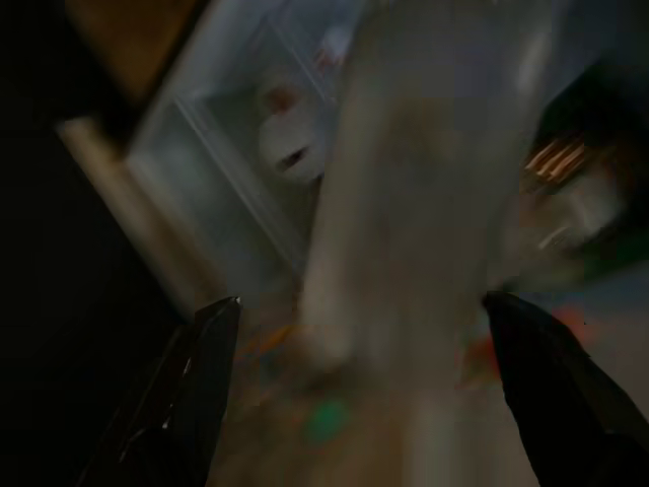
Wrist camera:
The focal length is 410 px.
Work out whether the spot at pixel (x=216, y=353) or the spot at pixel (x=118, y=199) is the more distant one.
spot at pixel (x=118, y=199)
Which one is closer up, the spot at pixel (x=211, y=307) or the spot at pixel (x=136, y=436)?
spot at pixel (x=136, y=436)
Checking: how far is the spot at pixel (x=148, y=203) from my camera right now, in cm?
82.5
What's the camera depth reading for the spot at pixel (x=570, y=338), in cm?
8.4
I'd like the distance from the camera to the spot at pixel (x=203, y=466). Report lengths in cm.
8.1
